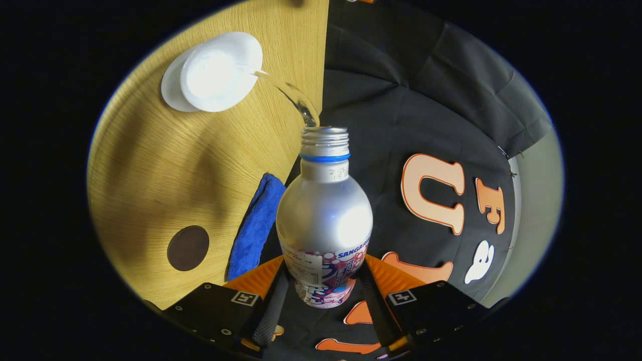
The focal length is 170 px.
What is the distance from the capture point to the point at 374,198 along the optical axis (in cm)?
45.3

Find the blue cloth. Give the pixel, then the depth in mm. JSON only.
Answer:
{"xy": [254, 225], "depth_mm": 256}

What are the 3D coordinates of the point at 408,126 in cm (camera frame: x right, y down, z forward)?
(31.9, -24.2, 49.9)

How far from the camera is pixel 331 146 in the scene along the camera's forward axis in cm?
7.5

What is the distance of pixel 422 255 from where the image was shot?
0.377 m

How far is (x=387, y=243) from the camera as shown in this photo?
405 mm

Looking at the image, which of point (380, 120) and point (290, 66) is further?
point (380, 120)

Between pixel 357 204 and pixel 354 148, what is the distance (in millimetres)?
423

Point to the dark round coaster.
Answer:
[187, 248]

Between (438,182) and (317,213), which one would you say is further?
(438,182)

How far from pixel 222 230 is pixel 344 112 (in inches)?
20.00

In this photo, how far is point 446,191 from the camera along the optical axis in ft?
1.433

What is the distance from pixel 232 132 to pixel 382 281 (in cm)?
21.3

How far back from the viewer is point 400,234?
16.09 inches

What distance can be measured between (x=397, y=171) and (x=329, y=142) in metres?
0.463

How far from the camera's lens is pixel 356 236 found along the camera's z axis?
0.267 feet

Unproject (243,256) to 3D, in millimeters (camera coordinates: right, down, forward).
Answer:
(-144, 150, 241)

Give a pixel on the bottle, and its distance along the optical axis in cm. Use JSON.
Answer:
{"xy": [324, 220], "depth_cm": 7.6}

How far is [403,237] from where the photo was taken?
40.4cm

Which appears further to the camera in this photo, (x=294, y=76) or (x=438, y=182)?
(x=438, y=182)

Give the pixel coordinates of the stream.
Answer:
(288,96)
